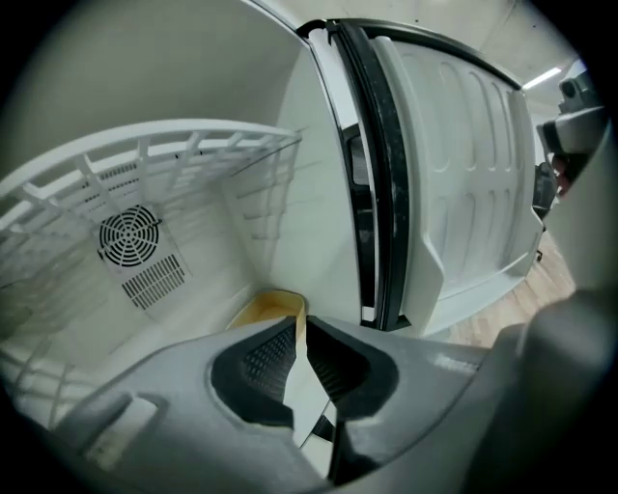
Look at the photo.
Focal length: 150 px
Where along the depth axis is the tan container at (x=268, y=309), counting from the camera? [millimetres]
284 millimetres

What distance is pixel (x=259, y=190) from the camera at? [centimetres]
20.2 centimetres

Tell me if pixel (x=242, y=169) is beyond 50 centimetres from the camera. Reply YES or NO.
NO

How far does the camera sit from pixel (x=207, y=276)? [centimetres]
21.9 centimetres

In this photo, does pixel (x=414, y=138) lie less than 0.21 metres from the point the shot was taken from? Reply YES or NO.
YES

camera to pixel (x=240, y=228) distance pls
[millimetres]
263 millimetres

